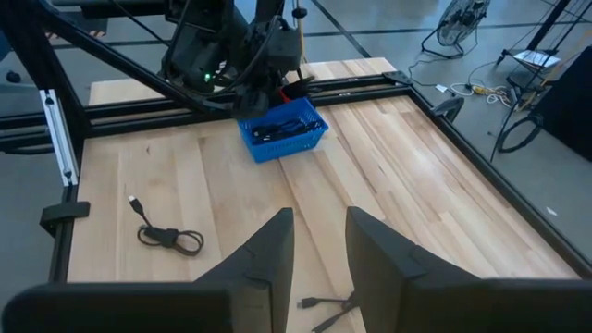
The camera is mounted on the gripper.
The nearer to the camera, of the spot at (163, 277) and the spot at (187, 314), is the spot at (187, 314).
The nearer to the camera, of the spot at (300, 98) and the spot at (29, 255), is the spot at (300, 98).
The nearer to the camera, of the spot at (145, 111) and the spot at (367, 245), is the spot at (367, 245).
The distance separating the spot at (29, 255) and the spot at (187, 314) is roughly 151.7 centimetres.
